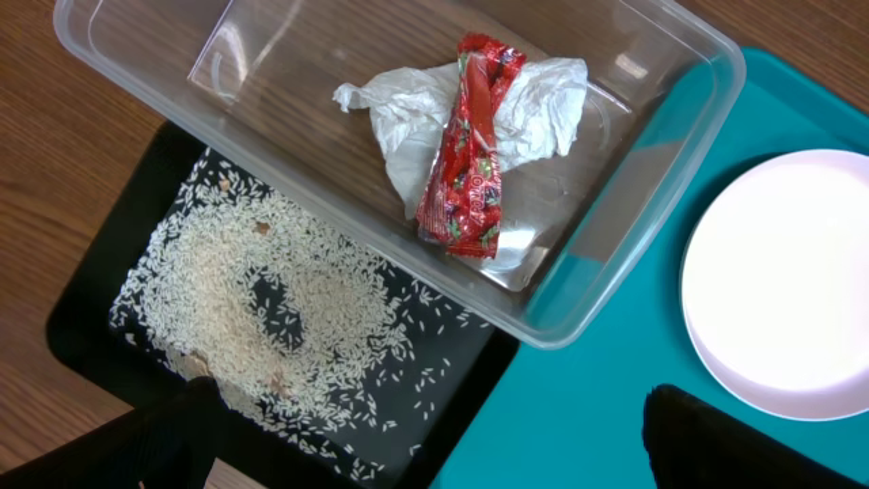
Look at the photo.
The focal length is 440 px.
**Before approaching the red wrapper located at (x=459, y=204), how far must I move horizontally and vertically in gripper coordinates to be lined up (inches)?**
0.6 right / 0.9 down

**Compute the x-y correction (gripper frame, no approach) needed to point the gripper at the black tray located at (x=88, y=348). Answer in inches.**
9.6 left / 5.0 down

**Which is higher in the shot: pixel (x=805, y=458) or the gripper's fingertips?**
The gripper's fingertips.

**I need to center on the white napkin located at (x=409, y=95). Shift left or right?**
left

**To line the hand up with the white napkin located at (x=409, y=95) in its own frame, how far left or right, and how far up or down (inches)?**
0.6 left / 1.5 up

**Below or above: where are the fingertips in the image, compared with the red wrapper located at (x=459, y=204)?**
Below.

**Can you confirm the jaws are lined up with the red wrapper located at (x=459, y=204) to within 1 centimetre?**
No.

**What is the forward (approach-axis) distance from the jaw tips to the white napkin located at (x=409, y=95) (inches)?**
7.9

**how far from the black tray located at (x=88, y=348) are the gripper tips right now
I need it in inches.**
12.8

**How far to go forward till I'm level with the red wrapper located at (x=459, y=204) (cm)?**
18.1

